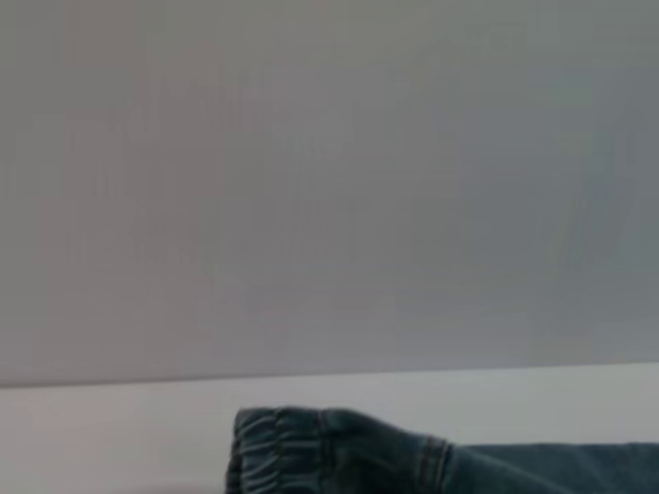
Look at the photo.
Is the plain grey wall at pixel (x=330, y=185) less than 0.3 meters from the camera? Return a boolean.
False
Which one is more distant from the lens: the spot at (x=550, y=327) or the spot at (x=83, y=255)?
spot at (x=550, y=327)
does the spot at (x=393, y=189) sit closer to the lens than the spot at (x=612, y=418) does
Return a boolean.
True
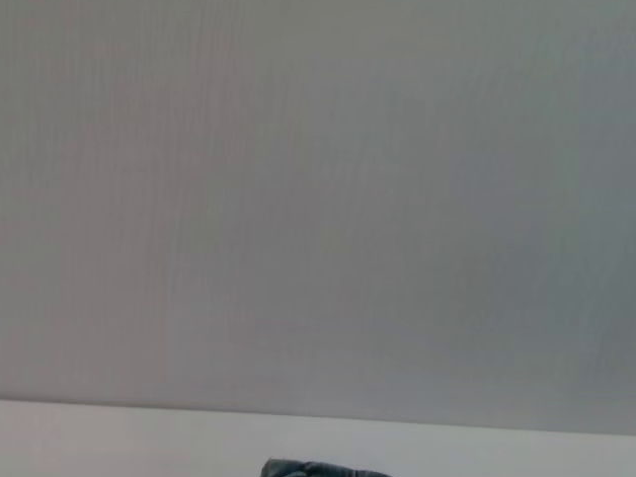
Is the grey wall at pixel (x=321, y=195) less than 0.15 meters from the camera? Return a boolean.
False
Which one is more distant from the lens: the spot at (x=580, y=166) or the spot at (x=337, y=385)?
spot at (x=337, y=385)
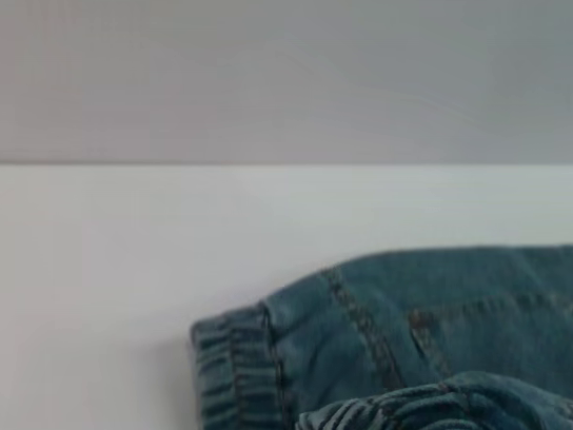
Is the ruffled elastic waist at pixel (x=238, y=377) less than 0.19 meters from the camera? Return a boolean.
False
